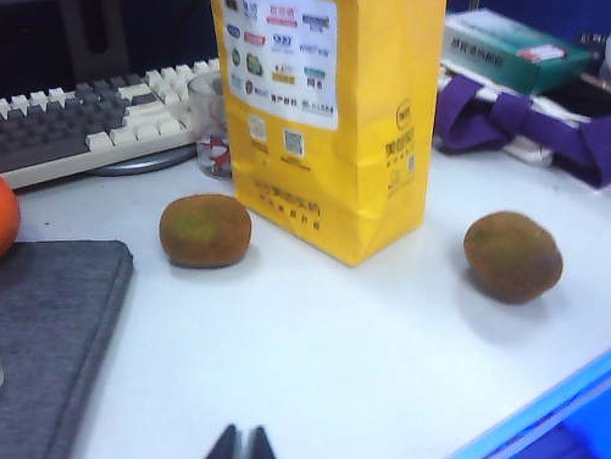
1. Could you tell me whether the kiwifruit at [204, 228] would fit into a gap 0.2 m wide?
Yes.
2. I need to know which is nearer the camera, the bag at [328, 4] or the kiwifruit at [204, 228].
The bag.
